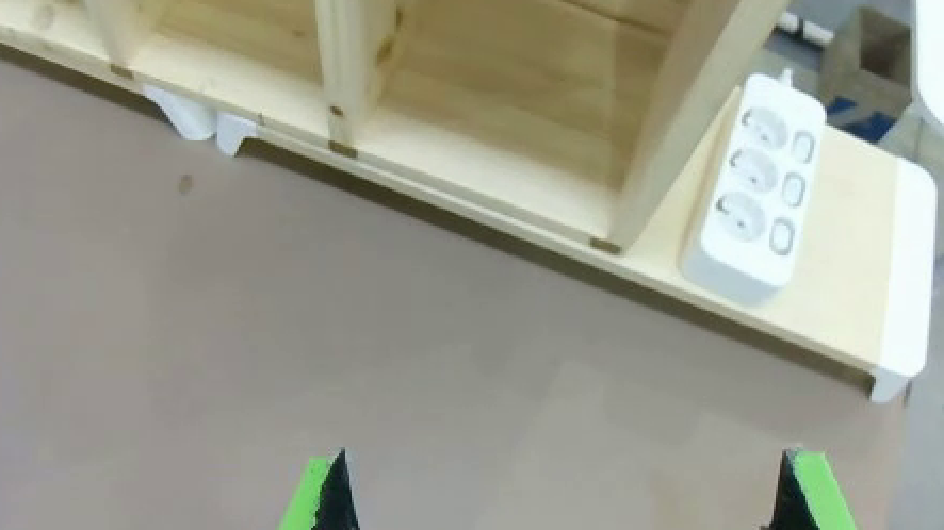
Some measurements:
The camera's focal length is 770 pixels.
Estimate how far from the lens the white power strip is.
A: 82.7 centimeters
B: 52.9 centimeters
B
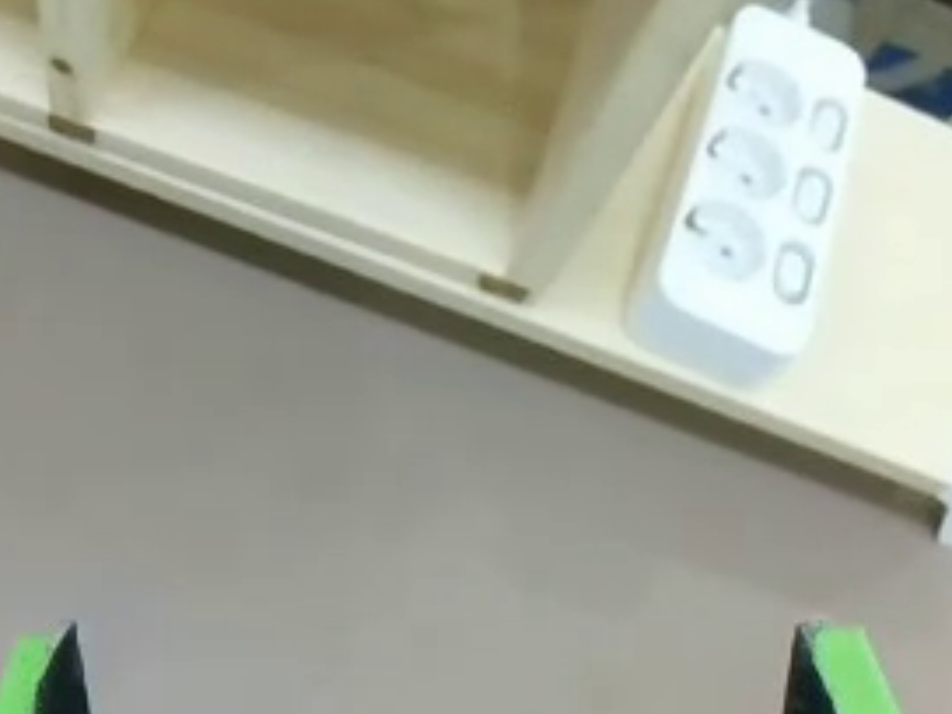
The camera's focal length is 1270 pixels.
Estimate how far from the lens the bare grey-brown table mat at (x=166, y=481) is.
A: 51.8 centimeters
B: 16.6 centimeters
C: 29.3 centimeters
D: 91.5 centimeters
A
